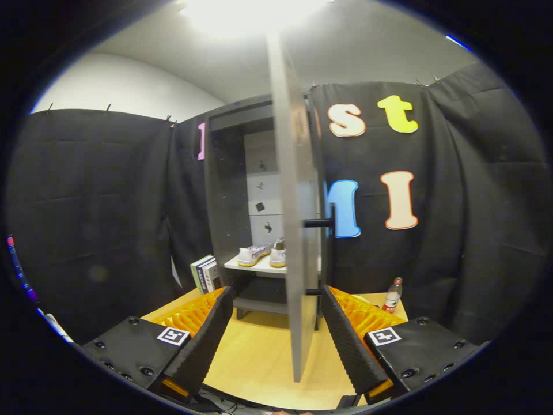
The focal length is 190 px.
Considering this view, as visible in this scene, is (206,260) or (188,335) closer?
(188,335)

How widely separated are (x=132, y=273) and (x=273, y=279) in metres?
0.913

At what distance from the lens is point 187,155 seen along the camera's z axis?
115.1 centimetres

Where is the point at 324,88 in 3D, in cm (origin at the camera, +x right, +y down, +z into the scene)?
(28.1, -83.0, 89.9)

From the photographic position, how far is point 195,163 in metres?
1.118

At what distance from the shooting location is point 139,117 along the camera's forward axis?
97.2cm

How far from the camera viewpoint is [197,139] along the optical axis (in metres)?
1.114

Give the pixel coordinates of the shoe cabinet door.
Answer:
(293, 230)

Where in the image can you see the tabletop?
(260, 357)

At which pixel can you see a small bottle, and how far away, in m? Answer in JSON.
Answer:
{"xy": [393, 295], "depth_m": 0.566}

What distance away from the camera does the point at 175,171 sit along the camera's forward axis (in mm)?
1159

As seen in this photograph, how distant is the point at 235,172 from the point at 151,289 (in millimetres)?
1052

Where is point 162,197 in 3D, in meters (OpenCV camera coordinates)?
(-0.813, -0.086, 1.179)

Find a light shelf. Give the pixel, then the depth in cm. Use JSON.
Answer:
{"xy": [259, 267], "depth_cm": 61.0}

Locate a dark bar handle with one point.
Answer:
(318, 222)

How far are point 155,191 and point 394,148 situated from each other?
4.920 ft

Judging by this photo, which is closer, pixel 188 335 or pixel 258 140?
pixel 188 335

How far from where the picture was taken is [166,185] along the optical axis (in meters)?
1.210

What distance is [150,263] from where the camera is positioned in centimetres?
100.5

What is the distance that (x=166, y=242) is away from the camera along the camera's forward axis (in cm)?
116.3

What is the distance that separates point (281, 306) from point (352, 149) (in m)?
0.887

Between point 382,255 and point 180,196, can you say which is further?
point 180,196
